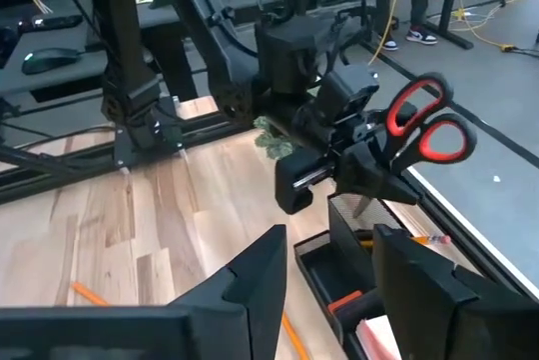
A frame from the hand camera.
does the organizer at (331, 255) fall within 70 cm of gripper tips
Reply YES or NO.
YES
In this image, is the scissors less than 40 cm from the tips of the fingers? Reply YES or NO.
YES
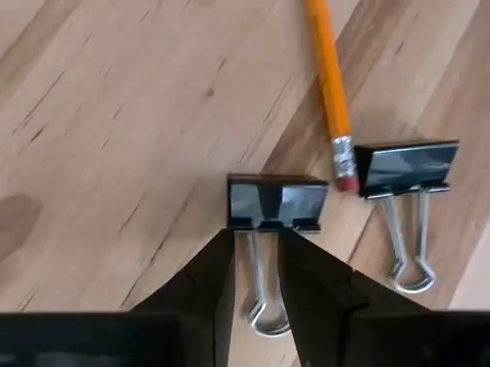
does the pencil fall within 10 cm of gripper tips
Reply YES or NO.
YES
In this image, is the binder clip at (402, 168) less than 10 cm from the tips of the fingers? Reply YES or NO.
YES
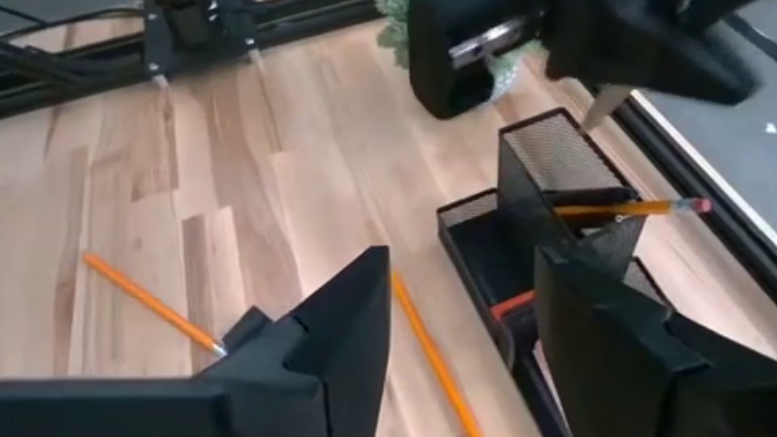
does the pencil at (96, 263) fall within 80 cm of gripper tips
Reply YES or NO.
YES
In this image, is the organizer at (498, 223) less than 20 cm from the tips of the fingers? Reply YES or NO.
NO
